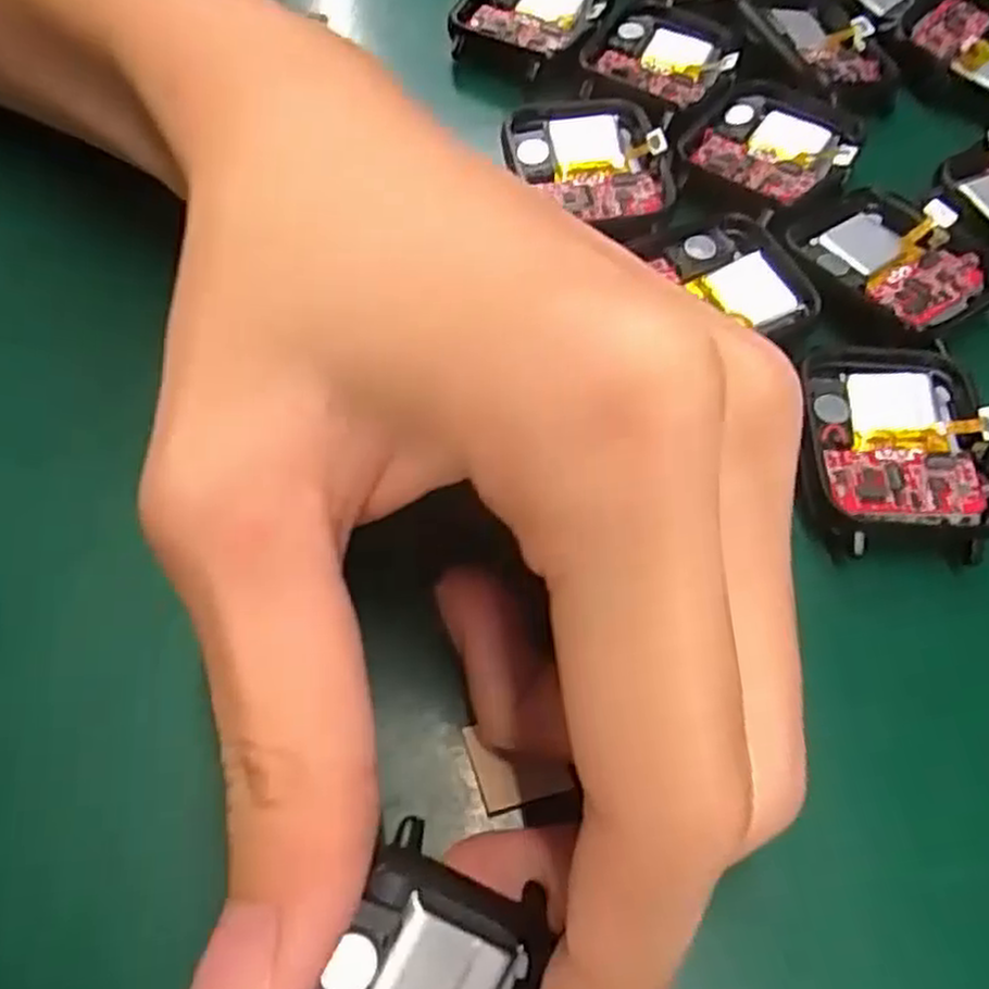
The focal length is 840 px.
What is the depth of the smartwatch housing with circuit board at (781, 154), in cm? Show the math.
Edges: (676, 146), (861, 146)
Actual size ≈ 4.6 cm
Apparent size = 861 − 676 = 185 px
Depth = focal length × actual size ÷ apparent size = 840 × 4.6 ÷ 185 = 20.9 cm
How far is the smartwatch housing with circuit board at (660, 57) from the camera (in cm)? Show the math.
Edges: (595, 33), (728, 83)
Actual size ≈ 3.8 cm
Apparent size = √((728 − 595)² + (83 − 33)²) = 142 px
Depth = focal length × actual size ÷ apparent size = 840 × 3.8 ÷ 142 = 22.5 cm
